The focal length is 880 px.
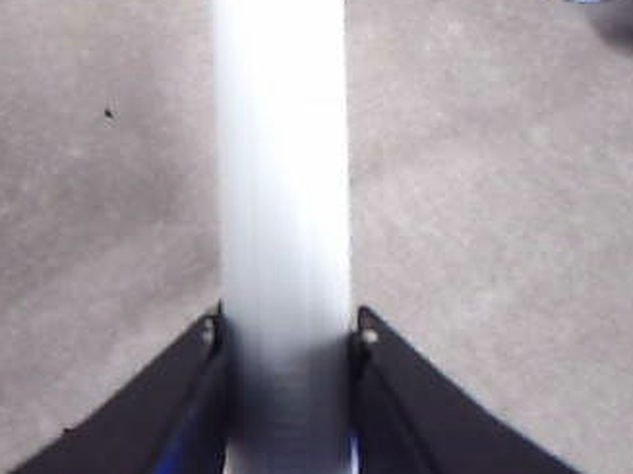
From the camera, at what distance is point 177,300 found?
1.046ft

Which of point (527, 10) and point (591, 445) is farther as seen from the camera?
point (527, 10)

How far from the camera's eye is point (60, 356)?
30.6cm

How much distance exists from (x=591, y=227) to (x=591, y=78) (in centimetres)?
6.9

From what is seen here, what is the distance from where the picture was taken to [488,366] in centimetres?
33.2

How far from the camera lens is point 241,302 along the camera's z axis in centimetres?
11.8

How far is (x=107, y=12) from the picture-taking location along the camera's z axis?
13.80 inches

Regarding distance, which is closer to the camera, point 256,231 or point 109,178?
point 256,231

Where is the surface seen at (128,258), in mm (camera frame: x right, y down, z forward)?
(-69, 8, 321)

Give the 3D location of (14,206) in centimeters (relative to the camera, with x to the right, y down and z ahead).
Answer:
(-11.1, -1.1, 32.0)

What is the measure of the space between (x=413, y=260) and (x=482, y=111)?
7.4 cm

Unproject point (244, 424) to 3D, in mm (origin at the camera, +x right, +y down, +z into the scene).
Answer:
(-10, 25, 121)

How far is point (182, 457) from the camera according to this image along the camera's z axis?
100 millimetres

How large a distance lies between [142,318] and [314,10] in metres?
0.221

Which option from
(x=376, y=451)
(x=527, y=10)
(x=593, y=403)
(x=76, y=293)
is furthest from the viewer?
(x=527, y=10)

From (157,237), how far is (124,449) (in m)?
0.238

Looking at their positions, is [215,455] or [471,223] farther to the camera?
[471,223]

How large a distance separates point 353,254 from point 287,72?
0.227m

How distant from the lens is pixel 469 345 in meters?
0.333

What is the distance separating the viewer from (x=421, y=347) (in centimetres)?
32.9

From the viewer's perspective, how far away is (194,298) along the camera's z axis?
32.0cm

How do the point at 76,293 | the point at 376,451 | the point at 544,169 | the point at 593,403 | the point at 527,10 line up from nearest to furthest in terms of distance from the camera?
the point at 376,451 < the point at 76,293 < the point at 593,403 < the point at 544,169 < the point at 527,10
